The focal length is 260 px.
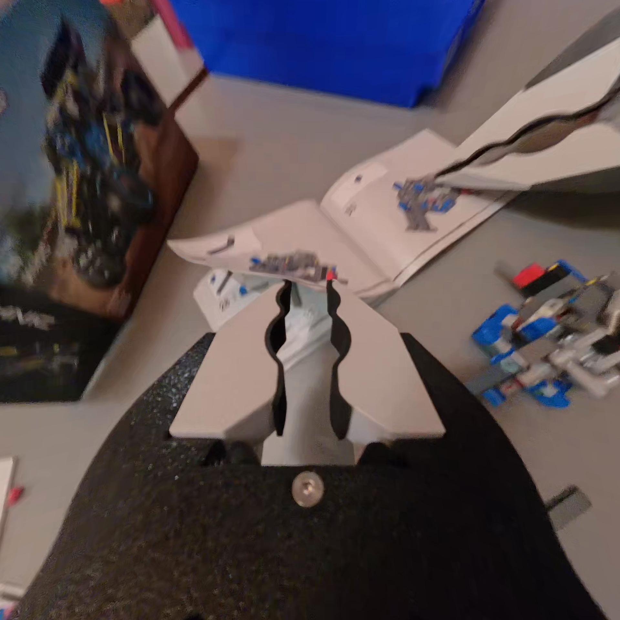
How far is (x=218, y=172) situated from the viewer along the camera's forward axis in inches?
10.63

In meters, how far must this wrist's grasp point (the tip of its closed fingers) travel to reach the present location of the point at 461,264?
0.125

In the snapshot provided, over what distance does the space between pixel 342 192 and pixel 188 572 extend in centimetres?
23.7

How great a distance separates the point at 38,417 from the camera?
0.206 m

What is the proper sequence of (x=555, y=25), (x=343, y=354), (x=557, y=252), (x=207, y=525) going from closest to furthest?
(x=207, y=525)
(x=343, y=354)
(x=557, y=252)
(x=555, y=25)

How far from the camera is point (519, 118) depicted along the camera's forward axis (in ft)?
0.544

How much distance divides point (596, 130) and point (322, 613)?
0.792ft

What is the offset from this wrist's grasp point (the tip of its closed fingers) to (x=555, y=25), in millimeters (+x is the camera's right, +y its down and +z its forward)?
(252, -277, 114)

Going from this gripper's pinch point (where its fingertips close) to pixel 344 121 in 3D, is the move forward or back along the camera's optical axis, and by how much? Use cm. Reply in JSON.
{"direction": "forward", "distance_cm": 11.4}

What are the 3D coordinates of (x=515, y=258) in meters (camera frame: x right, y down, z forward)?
(0.152, -0.038, 0.192)

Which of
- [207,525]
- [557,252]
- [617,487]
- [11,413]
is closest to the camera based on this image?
[207,525]

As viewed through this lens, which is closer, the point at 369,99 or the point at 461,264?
the point at 461,264

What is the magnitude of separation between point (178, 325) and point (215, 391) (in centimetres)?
16.5

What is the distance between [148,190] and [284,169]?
0.405 feet

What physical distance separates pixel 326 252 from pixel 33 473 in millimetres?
272

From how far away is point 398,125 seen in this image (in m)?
0.254

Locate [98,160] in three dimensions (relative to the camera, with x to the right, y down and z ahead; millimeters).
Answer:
(-146, -103, 180)

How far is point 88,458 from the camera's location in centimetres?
18.9

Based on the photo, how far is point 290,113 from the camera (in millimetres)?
284

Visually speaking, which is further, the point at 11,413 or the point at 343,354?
the point at 11,413

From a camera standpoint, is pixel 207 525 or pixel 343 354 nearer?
pixel 207 525

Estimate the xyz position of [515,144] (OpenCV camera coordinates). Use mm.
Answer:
(179, -144, 226)

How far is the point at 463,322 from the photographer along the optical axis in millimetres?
182

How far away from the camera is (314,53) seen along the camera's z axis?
25.1cm

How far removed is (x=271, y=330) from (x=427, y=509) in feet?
0.224

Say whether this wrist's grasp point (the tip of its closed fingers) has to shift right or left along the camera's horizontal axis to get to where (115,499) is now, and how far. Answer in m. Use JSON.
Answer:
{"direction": "left", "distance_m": 0.039}

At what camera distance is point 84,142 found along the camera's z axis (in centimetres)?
17.0
